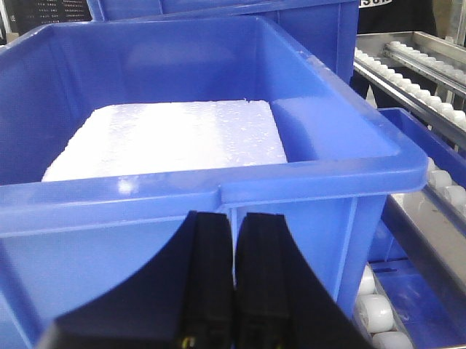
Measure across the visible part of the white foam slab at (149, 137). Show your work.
Real span ≈ 24.9 cm
Edges: (67, 144), (277, 128)
Span in pixels = √((277 - 67)² + (144 - 128)²) = 211 px
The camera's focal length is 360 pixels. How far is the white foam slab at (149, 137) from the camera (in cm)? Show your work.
Depth = focal length · real span / span in pixels = 360 · 24.9 / 211 = 42.5 cm
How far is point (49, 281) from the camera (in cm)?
21.2
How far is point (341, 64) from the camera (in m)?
0.676
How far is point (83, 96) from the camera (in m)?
0.603
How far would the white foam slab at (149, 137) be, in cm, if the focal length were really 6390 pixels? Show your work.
Depth = focal length · real span / span in pixels = 6390 · 24.9 / 211 = 754.1 cm
